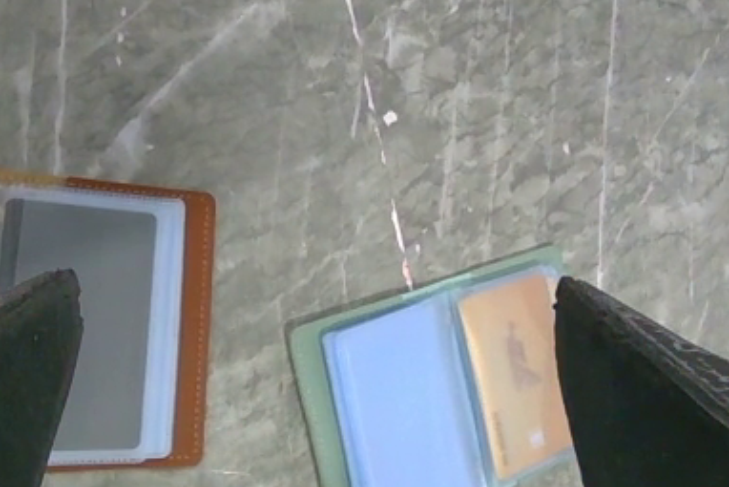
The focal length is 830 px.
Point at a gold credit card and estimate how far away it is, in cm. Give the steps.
Position in the image: (508, 310)
Opposite edges: (503, 283), (543, 460)
Span in the image = sqrt((543 - 503)**2 + (460 - 283)**2) = 181 px
Physical span ~ 8.7 cm
Depth = focal length * physical span / span in the image = 830 * 8.7 / 181 = 39.9 cm
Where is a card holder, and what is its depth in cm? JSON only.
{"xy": [424, 367], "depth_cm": 36.3}
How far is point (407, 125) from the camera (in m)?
0.38
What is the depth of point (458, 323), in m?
0.38
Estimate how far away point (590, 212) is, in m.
0.44
